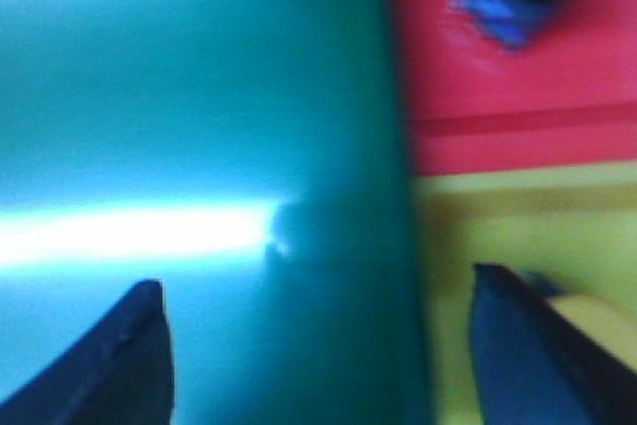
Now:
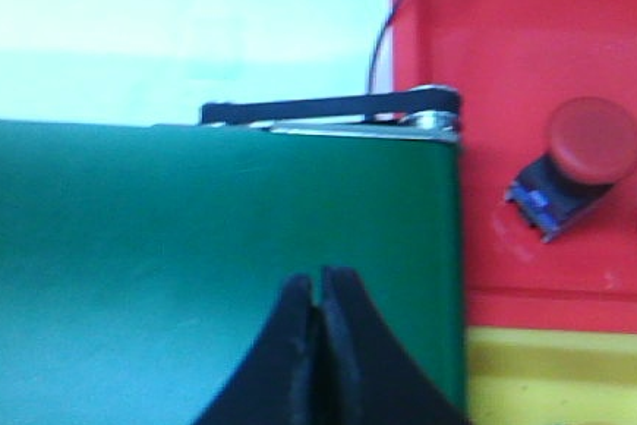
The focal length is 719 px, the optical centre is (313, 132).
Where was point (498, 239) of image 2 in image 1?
[460, 59]
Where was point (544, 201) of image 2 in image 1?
[504, 10]
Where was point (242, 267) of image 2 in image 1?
[135, 154]
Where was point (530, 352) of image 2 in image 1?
[499, 193]
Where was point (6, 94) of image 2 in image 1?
out of view
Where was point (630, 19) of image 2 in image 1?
out of view
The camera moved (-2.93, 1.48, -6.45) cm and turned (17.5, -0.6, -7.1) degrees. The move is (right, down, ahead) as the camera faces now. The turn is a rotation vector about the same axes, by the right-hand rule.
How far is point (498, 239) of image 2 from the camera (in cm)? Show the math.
In image 1: (460, 59)
Lens distortion: small
Corrected for the turn = (460, 59) rotated by (-17.5, 0.6, 7.1) degrees = (465, 300)
Shift in y = 300 - 239 = 61 px
Pixels from centre = 300 - 132 = 168 px
Depth = (focal length · move down - pixels from centre · move ahead) / shift = (719 · 1.48 - 168 · (-6.45)) / 61 = (1064.12 - (-1083.6)) / 61 = 2147.72 / 61 = 35.2 cm
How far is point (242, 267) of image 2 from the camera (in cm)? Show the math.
In image 1: (135, 154)
Lens distortion: small
Corrected for the turn = (135, 154) rotated by (-17.5, 0.6, 7.1) degrees = (118, 358)
Shift in x = 118 - 242 = -124 px
Pixels from centre = 118 - 313 = -195 px
Depth = (focal length · move right - pixels from centre · move ahead) / shift = (719 · (-2.93) - (-195) · (-6.45)) / (-124) = (-2106.67 - 1257.75) / (-124) = -3364.42 / (-124) = 27.1 cm
